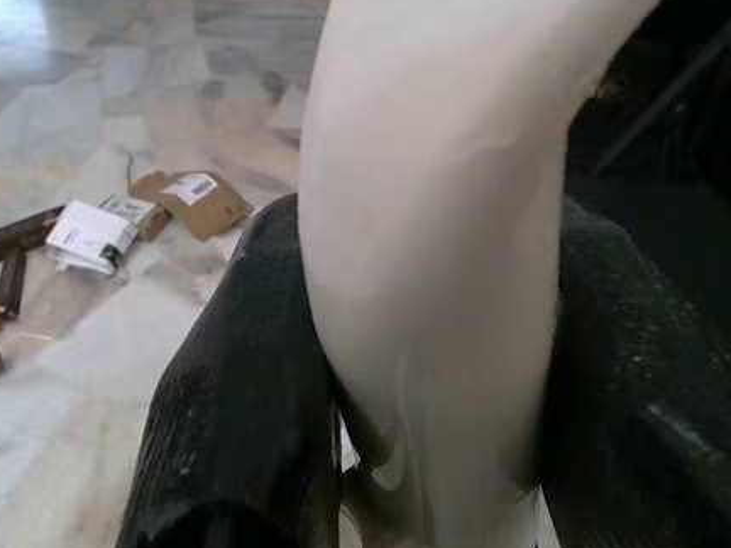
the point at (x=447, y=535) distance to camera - 75mm
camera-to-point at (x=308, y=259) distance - 60mm
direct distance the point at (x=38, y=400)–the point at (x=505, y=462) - 1066mm
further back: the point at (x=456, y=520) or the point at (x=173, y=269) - the point at (x=173, y=269)
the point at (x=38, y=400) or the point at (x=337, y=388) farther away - the point at (x=38, y=400)
